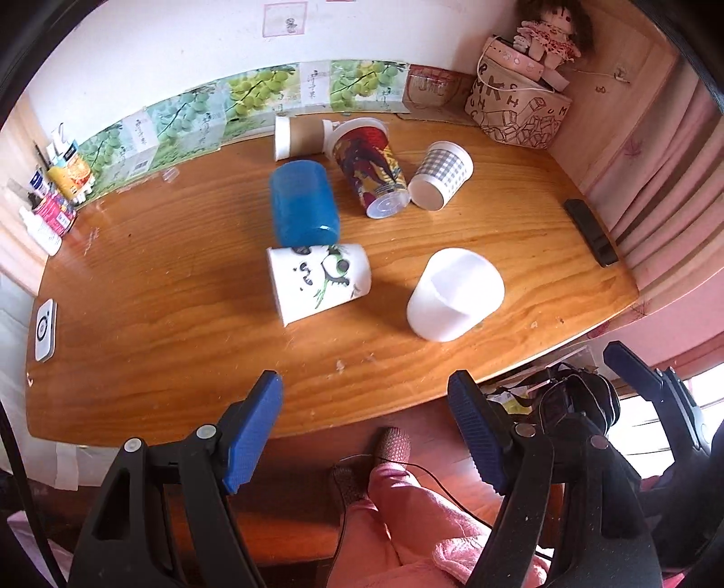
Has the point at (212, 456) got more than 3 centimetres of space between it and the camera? Yes
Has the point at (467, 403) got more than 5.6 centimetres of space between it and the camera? Yes
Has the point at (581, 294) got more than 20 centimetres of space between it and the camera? Yes
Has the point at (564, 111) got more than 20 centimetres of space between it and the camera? Yes
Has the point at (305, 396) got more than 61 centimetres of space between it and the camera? No
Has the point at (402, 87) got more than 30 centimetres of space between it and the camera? Yes
